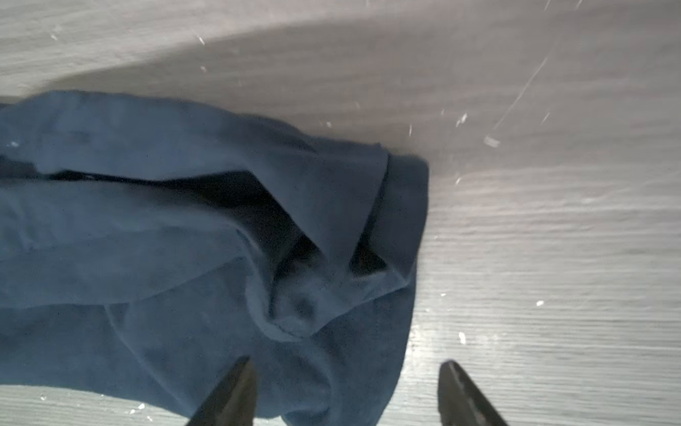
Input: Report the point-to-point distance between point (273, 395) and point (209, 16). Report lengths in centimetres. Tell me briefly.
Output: I'd say 20.1 centimetres.
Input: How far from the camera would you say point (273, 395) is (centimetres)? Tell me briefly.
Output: Close to 20.4 centimetres.
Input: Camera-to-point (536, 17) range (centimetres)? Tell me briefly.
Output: The camera is 14.9 centimetres from point (536, 17).
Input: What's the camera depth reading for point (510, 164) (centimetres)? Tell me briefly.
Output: Approximately 16.4 centimetres.
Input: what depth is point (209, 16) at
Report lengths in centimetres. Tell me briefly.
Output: Depth: 18.5 centimetres.
